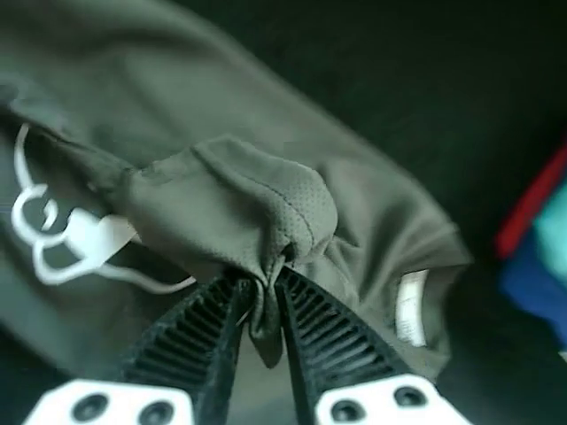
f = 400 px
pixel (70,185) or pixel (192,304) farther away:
pixel (70,185)
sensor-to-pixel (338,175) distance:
22 centimeters
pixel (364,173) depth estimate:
22 centimeters
